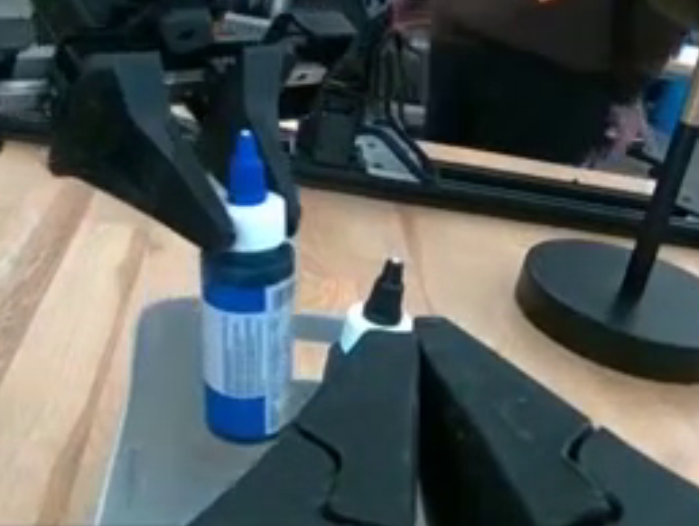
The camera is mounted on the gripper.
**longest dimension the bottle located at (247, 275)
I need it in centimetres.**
Lengthwise, the bottle located at (247, 275) comes in at around 11.5 cm.

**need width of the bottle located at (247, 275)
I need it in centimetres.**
The physical width of the bottle located at (247, 275) comes out to 3.2 cm.

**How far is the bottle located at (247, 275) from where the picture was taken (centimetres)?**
In camera coordinates, the bottle located at (247, 275) has a depth of 30.6 cm.

